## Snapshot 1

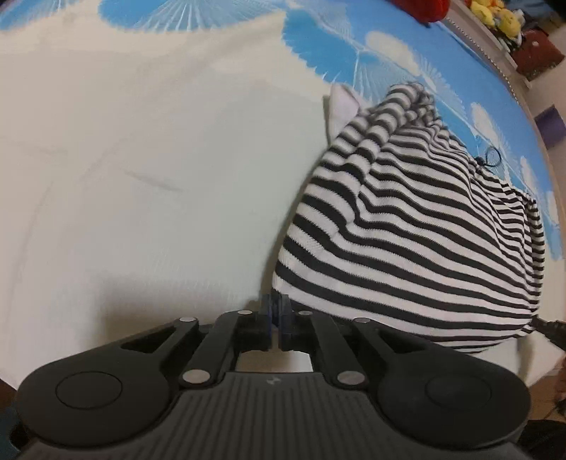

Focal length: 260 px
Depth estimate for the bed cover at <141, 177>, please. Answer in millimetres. Around 182 mm
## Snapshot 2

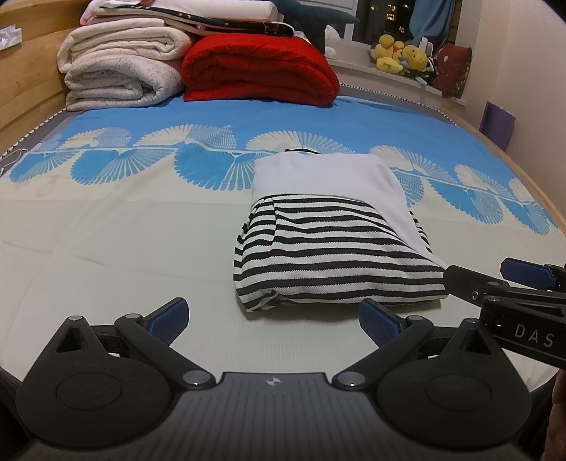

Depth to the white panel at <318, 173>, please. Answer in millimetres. Around 359 mm
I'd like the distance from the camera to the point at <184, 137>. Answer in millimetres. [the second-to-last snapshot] Around 200 mm
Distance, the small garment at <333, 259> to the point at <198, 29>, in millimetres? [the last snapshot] Around 997 mm
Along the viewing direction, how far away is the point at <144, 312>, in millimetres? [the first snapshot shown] Around 161 mm
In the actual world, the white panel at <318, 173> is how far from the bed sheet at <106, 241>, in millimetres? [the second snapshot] Around 331 mm
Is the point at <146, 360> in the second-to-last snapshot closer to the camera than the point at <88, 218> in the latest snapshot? Yes
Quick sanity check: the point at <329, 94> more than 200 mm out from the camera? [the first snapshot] Yes
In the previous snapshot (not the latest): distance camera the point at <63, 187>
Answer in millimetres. Around 158 mm
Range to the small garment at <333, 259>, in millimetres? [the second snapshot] Around 264 mm
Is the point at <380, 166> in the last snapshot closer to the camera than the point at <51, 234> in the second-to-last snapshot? No
